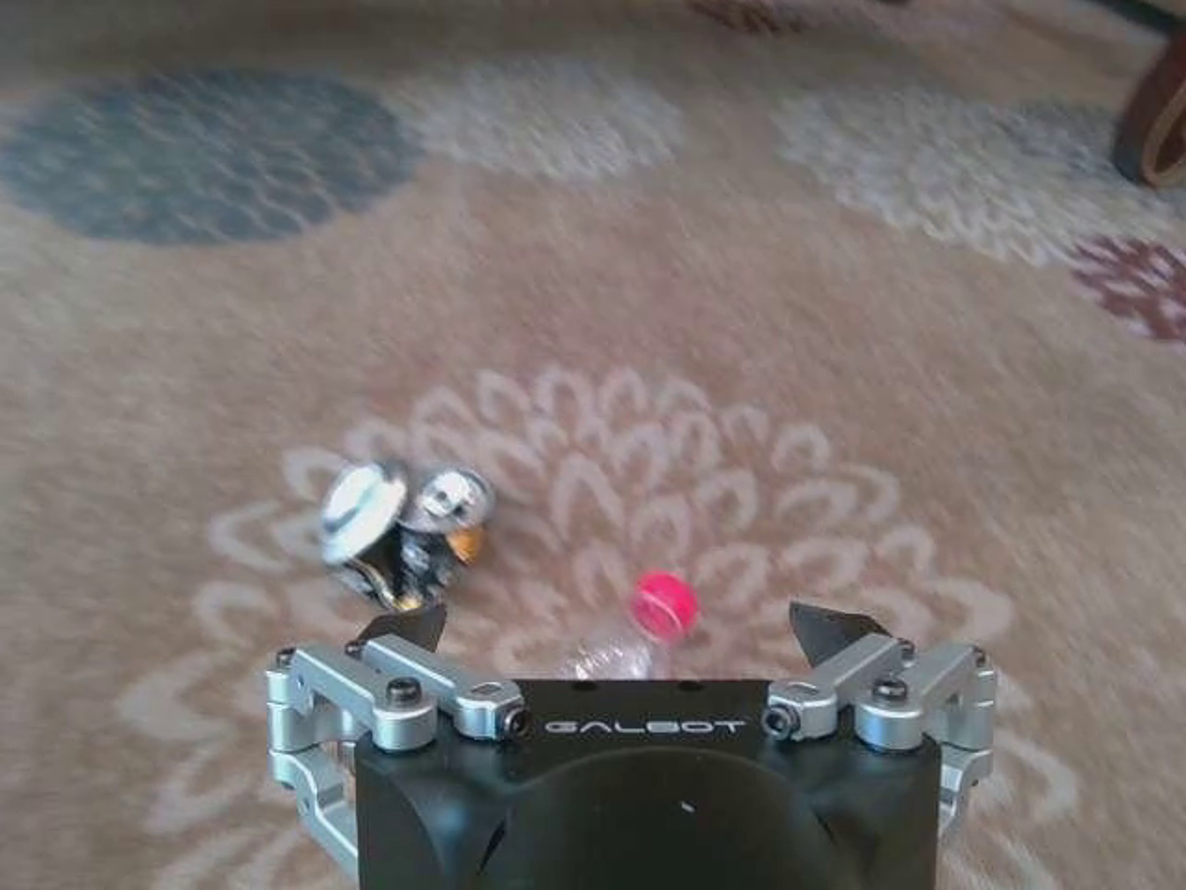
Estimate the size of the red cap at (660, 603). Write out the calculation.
Physical size ≈ 3.2 cm
Edge pixels: (636, 587), (692, 624)
Size in pixels = √((692 - 636)² + (624 - 587)²) = 67 px
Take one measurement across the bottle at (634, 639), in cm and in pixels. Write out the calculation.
Physical size ≈ 3.9 cm
Edge pixels: (612, 619), (666, 670)
Size in pixels = √((666 - 612)² + (670 - 619)²) = 74 px
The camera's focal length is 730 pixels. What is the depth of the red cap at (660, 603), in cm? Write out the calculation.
Depth = focal length × physical size / size in pixels = 730 × 3.2 / 67 = 34.9 cm
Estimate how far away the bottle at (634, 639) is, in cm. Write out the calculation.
Depth = focal length × physical size / size in pixels = 730 × 3.9 / 74 = 38.5 cm
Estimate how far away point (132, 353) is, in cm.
48.6
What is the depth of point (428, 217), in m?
0.641
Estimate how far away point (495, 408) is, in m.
0.484
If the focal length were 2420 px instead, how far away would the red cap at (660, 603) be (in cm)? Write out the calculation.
Depth = focal length × physical size / size in pixels = 2420 × 3.2 / 67 = 115.6 cm
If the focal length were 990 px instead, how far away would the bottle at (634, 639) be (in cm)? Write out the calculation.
Depth = focal length × physical size / size in pixels = 990 × 3.9 / 74 = 52.2 cm
